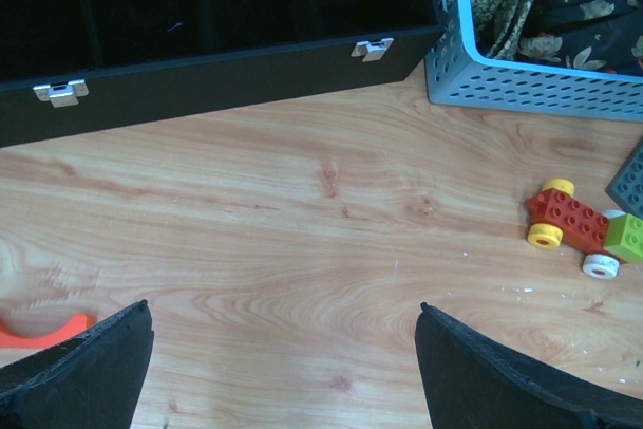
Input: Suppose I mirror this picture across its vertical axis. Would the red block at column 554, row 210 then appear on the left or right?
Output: left
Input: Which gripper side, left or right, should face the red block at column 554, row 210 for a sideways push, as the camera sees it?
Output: right
